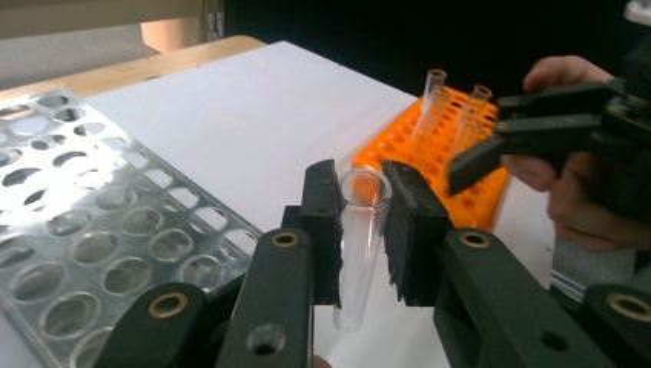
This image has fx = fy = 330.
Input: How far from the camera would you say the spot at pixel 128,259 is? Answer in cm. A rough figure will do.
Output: 15 centimeters
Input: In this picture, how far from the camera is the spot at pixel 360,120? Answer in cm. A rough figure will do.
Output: 44 centimeters
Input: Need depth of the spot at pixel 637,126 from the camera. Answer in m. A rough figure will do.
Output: 0.16 meters
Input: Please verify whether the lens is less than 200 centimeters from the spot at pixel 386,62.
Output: Yes
